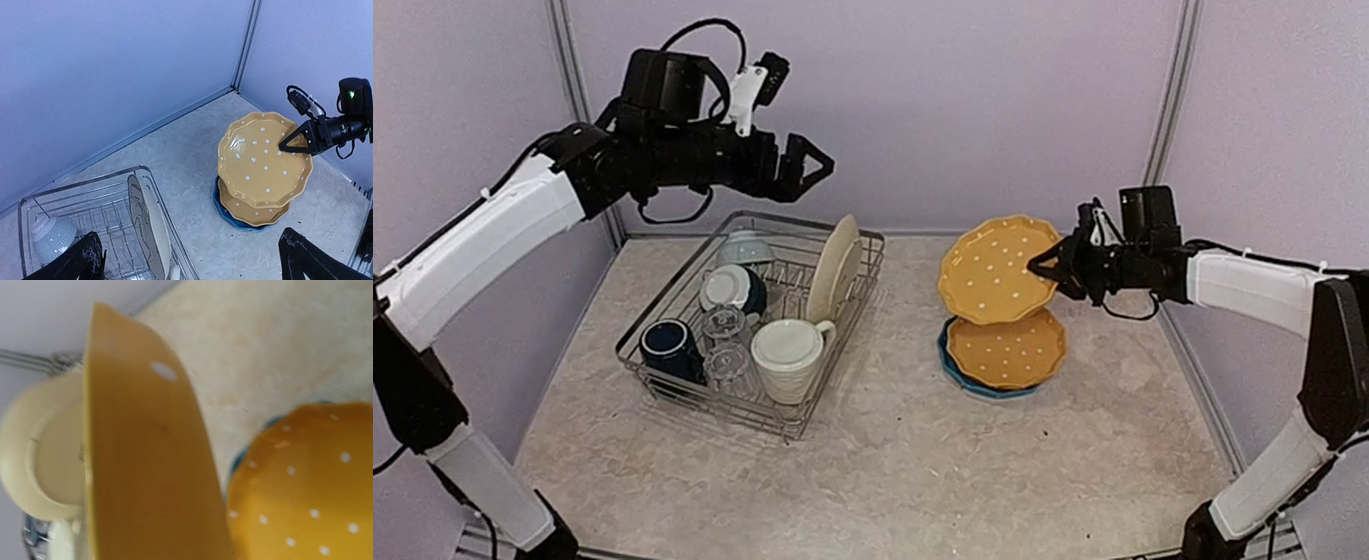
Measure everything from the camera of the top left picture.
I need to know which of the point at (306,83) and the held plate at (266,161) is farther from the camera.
The point at (306,83)
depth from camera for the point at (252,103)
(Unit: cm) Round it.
Approx. 83 cm
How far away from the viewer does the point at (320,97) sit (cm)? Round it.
Approx. 61 cm
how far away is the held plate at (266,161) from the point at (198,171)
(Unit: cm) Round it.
Approx. 21 cm
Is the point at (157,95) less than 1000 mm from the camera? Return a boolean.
True
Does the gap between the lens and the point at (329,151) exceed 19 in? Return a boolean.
True
